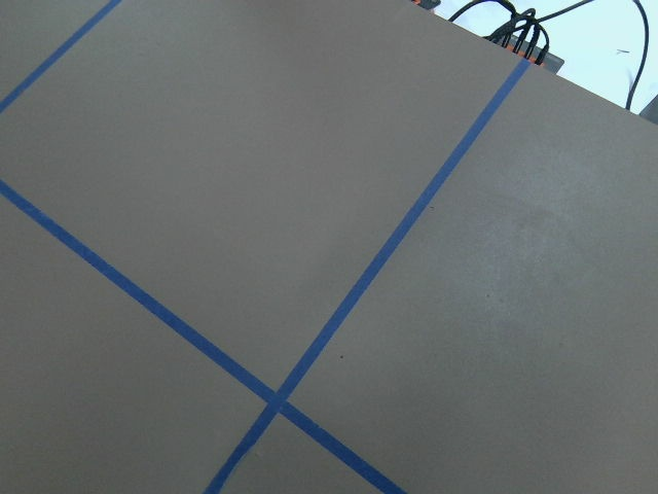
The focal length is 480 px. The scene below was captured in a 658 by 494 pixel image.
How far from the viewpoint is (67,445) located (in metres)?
0.359

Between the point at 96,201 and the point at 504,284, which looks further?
the point at 96,201

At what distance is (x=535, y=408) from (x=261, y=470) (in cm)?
21.0

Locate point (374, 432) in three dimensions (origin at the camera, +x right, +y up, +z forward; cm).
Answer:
(3.3, -14.0, 35.6)

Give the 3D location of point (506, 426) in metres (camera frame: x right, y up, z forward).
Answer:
(0.132, -0.136, 0.356)

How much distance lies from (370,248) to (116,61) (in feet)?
1.072

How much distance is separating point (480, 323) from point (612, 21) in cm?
49.1

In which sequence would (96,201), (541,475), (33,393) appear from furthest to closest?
1. (96,201)
2. (33,393)
3. (541,475)

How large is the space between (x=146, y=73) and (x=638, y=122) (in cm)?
48.0

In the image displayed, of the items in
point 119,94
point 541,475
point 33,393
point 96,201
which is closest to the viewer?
point 541,475

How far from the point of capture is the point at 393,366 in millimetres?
373

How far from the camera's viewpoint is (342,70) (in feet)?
1.555

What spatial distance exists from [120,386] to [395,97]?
353 millimetres

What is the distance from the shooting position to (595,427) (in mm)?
354

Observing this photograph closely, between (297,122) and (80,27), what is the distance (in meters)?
0.265

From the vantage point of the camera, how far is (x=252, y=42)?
48.9cm

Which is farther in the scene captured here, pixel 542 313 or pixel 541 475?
pixel 542 313

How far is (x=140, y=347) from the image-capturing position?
0.383 meters

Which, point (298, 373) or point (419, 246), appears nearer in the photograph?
point (298, 373)

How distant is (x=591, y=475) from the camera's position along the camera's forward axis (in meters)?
0.343

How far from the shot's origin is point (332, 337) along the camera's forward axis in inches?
15.06

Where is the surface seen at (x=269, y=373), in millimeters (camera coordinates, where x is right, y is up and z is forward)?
(-48, -100, 374)

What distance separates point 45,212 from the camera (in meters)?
0.428
